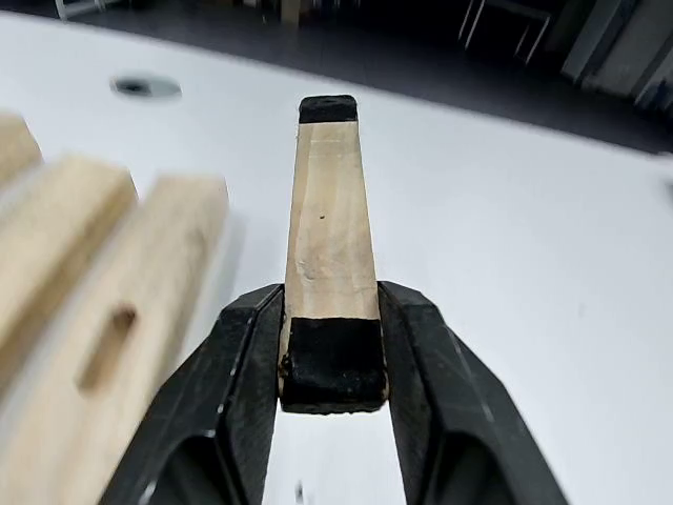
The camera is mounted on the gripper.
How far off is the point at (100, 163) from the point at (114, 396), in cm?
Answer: 13.4 centimeters
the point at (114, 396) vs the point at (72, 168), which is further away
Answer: the point at (72, 168)
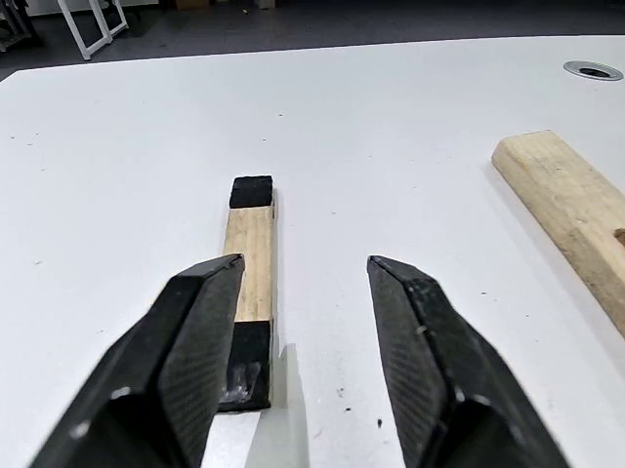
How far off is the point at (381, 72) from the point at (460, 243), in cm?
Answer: 25.2 centimeters
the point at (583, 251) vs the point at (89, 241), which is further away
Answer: the point at (89, 241)
